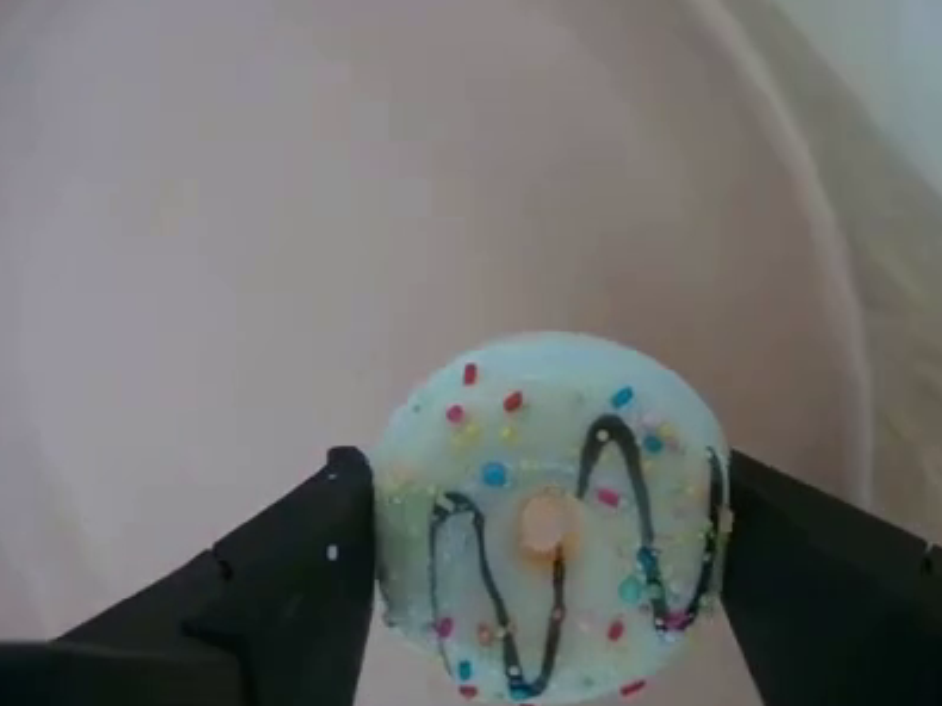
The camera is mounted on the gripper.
Input: Can I get the width of the white donut?
[1] 2.0 centimeters
[2] 4.4 centimeters
[3] 0.4 centimeters
[4] 0.9 centimeters
Output: [2] 4.4 centimeters
Input: If I'm looking through this camera, how far away is the pink plate?
[1] 13.2 centimeters
[2] 29.0 centimeters
[3] 9.0 centimeters
[4] 19.6 centimeters
Output: [1] 13.2 centimeters
Input: Estimate how far from the lens the white donut is.
[1] 19.8 centimeters
[2] 9.6 centimeters
[3] 40.8 centimeters
Output: [2] 9.6 centimeters
